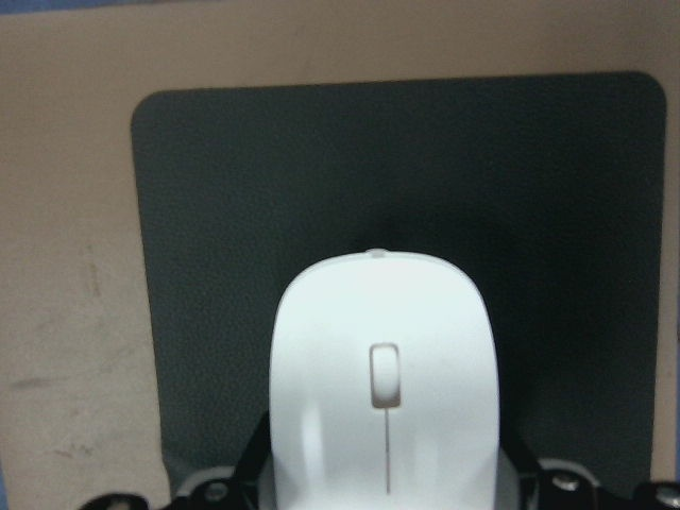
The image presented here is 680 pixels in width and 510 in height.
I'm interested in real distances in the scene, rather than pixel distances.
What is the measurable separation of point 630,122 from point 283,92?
10.6 cm

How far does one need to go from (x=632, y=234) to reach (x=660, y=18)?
0.213ft

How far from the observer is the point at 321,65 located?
5.80 inches

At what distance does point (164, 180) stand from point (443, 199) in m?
0.086

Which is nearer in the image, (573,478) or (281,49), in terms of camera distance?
(573,478)

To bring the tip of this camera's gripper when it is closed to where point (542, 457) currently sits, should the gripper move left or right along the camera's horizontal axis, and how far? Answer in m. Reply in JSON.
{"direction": "right", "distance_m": 0.055}

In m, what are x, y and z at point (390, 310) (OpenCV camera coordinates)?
(0.012, 0.013, 0.120)

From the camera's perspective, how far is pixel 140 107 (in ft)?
0.483

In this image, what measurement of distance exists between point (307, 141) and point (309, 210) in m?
0.021

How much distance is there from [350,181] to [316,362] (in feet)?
0.192

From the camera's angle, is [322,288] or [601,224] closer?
[322,288]

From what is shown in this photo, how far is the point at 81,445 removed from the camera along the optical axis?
0.532 ft

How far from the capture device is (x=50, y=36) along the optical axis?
0.145 m

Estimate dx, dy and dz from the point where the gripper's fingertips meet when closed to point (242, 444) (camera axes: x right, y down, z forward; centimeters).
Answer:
(-4.5, 0.4, 0.2)

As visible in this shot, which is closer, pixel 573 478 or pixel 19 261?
pixel 573 478

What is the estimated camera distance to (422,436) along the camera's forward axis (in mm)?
122

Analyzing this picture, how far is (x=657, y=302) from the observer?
0.158 meters

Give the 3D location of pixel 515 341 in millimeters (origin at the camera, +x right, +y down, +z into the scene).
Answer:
(56, 27, 158)

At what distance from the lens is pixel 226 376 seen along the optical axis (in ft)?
0.521

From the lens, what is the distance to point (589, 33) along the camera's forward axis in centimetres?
14.7

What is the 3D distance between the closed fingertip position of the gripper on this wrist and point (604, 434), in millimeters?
75

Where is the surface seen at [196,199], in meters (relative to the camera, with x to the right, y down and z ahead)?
(-0.045, -0.018, 0.151)

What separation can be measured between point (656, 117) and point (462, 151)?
2.36 inches

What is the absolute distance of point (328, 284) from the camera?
0.397ft
